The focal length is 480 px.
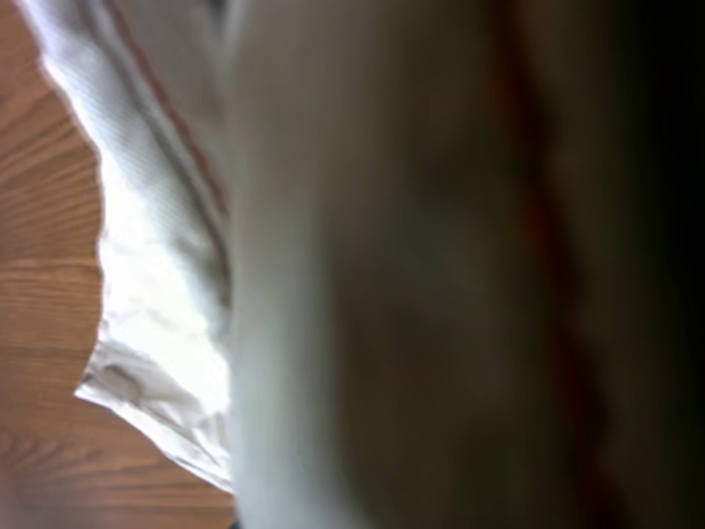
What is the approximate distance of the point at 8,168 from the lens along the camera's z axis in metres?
0.36

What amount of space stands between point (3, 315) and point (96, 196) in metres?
0.17

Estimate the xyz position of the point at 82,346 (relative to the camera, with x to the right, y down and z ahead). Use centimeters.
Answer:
(-20.9, 6.3, 38.1)

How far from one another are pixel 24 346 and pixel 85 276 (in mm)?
115

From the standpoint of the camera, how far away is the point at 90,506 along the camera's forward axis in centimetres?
43.9

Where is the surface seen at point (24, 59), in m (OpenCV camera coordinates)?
(-0.217, -0.136, 0.326)

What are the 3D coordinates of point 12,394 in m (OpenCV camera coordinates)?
(-0.304, 0.117, 0.442)

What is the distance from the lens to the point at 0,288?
0.41 m

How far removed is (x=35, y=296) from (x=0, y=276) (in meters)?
0.04

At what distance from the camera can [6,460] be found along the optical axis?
477 millimetres

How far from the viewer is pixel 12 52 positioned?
0.33 metres

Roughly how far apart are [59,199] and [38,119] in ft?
0.18

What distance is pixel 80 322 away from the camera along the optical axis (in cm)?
37.5

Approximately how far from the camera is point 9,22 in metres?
0.32

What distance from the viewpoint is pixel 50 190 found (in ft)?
1.15

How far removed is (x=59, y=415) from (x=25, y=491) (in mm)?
127

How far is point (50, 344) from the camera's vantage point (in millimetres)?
398
